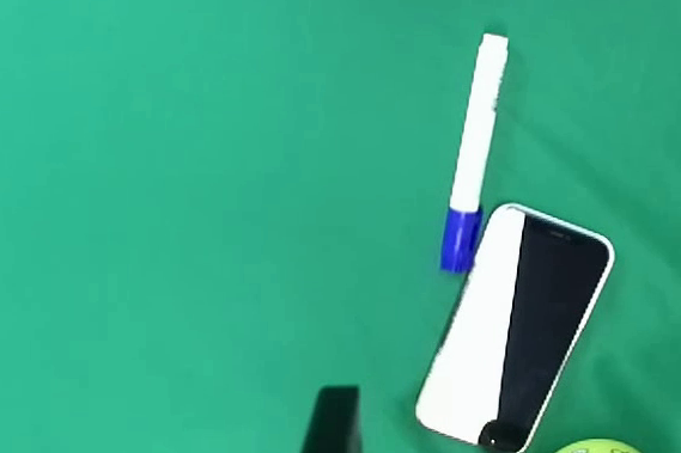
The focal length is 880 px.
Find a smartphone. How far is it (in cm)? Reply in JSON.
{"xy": [542, 265], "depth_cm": 50.8}
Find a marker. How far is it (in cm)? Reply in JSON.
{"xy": [462, 224], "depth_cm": 49.6}
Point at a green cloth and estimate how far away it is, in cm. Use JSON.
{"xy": [68, 106], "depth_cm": 48.6}
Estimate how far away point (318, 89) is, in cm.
48.1
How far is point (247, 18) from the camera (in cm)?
46.9
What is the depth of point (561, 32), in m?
0.468
